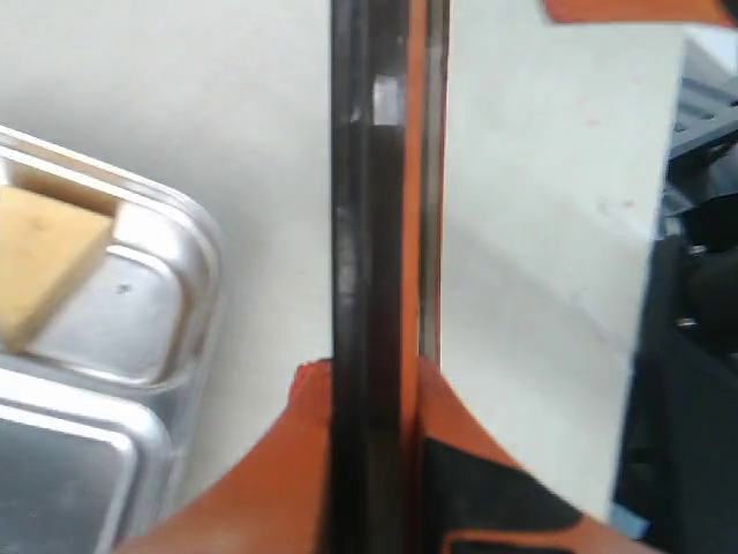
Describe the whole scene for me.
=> A pale surface fills much of the view, with a shiny metal tray at the left that has a yellowish block in one of its sections. A tall dark and orange strip runs down the middle, with blurry orange and black parts at the bottom. Dark, out-of-focus equipment can be seen along the right side.
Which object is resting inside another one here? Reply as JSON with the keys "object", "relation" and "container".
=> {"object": "yellowish block", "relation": "in", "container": "metal tray"}
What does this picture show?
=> It shows a close, blurry view of a pale surface with a metal tray holding a yellowish block, and orange and black gripper parts in front.
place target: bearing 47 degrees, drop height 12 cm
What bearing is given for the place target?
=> The bearing given for the place target is 47 degrees.
what depth is the point @ (x=369, y=209) at
=> about 7.8 cm
